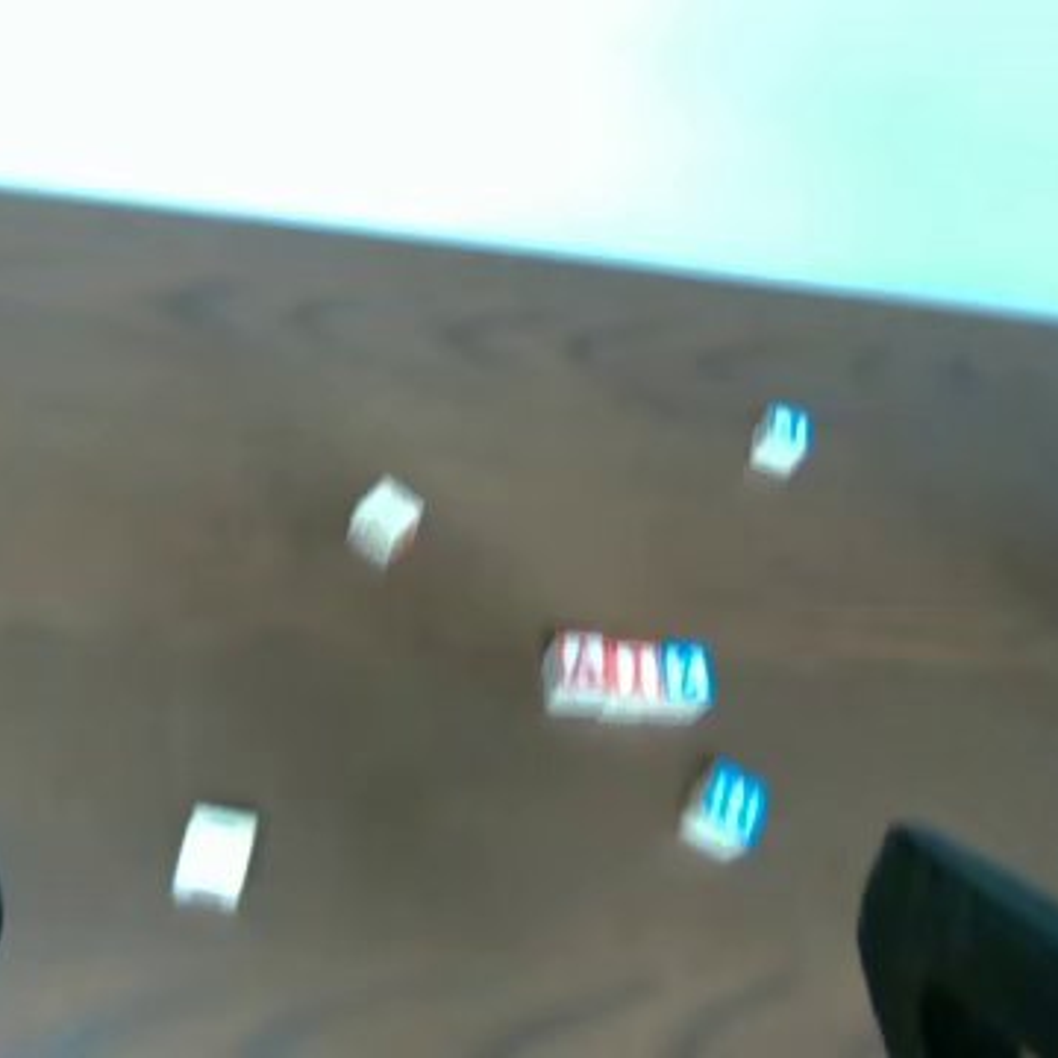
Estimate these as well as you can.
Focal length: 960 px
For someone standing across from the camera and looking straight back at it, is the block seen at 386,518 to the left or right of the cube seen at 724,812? Right
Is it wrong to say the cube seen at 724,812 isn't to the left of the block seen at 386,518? No
